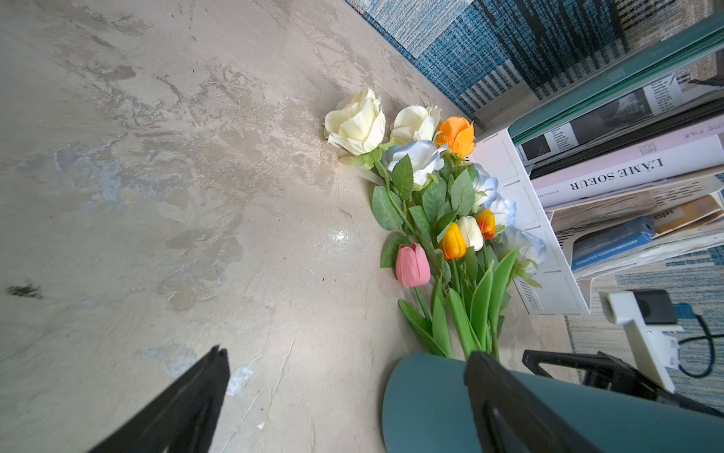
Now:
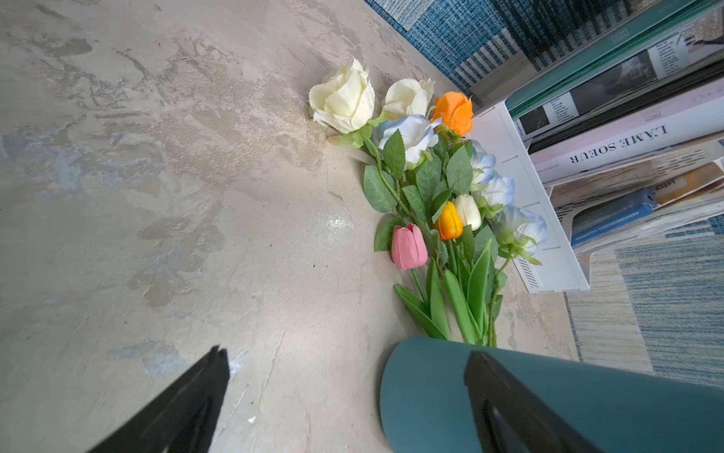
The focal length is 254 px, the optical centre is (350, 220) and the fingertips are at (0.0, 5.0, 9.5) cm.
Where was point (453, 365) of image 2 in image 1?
[454, 378]
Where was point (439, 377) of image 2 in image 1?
[441, 393]
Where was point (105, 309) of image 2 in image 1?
[134, 312]
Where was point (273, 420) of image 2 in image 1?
[281, 428]
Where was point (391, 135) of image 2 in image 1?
[401, 159]
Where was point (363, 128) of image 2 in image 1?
[374, 151]
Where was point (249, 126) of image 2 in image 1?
[269, 146]
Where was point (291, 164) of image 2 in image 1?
[305, 182]
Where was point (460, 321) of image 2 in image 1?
[463, 339]
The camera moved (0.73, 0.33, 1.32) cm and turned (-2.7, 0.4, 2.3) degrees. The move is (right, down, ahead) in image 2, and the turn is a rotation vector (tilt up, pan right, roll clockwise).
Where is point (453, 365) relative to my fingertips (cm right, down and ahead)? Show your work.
Match in image 1: (454, 378)
Lens distortion: small
Corrected for the turn = (454, 378) rotated by (2.7, -0.4, -2.3) degrees = (455, 357)
Disparity in y = 357 − 365 = -8 px, too small to triangulate
Depth by eye ≈ 19.1 cm
Right of the camera ≈ 7.8 cm
Down from the camera ≈ 10.3 cm
From the fingertips = (right, down, depth) − fingertips = (7.8, 10.3, 19.1) − (0.0, 5.0, 9.5) = (7.8, 5.3, 9.6) cm
Between the fingers? no
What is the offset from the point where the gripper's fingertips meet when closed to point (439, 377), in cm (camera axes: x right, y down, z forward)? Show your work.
Match in image 1: (441, 393)
Lens distortion: small
Corrected for the turn = (441, 393) rotated by (2.7, -0.4, -2.3) degrees = (443, 372)
Disparity in y = 372 − 377 = -5 px, too small to triangulate
Depth by eye ≈ 19.0 cm
Right of the camera ≈ 6.7 cm
Down from the camera ≈ 11.1 cm
From the fingertips = (right, down, depth) − fingertips = (6.7, 11.1, 19.0) − (0.0, 5.0, 9.5) = (6.7, 6.1, 9.5) cm
Between the fingers? no
